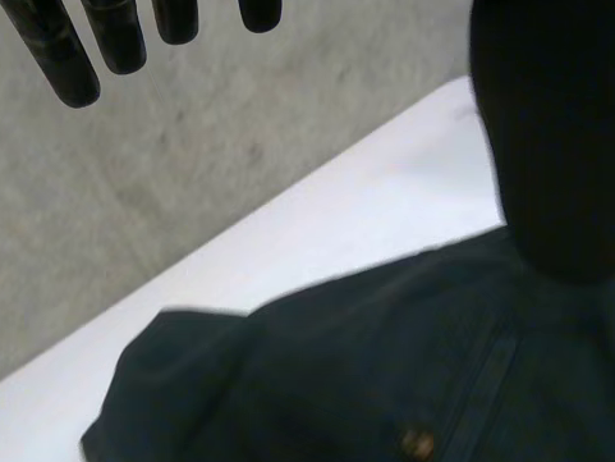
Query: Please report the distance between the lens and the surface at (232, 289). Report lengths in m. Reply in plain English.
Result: The surface at (232, 289) is at a depth of 0.516 m.
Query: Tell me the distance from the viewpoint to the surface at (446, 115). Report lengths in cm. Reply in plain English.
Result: The surface at (446, 115) lies at roughly 74.3 cm from the camera.
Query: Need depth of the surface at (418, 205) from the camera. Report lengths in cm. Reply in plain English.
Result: The distance between the lens and the surface at (418, 205) is 51.1 cm.
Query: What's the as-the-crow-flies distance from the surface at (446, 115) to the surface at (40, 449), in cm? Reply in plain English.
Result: Taking depth into account, the surface at (446, 115) and the surface at (40, 449) are 64.5 cm apart.
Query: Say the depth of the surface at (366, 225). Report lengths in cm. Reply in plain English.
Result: The z-distance from the camera to the surface at (366, 225) is 51.7 cm.
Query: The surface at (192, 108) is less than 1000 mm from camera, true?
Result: yep
